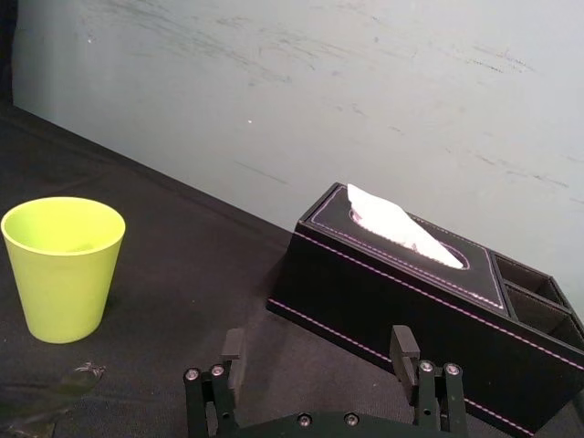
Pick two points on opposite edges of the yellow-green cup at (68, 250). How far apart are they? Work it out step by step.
True size ≈ 9.4 cm
Edge pixels: (54, 197), (92, 332)
Size in pixels = √((92 − 54)² + (332 − 197)²) = 140 px
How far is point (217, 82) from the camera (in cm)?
69.0
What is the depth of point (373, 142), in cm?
63.2
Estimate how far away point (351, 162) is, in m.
0.66
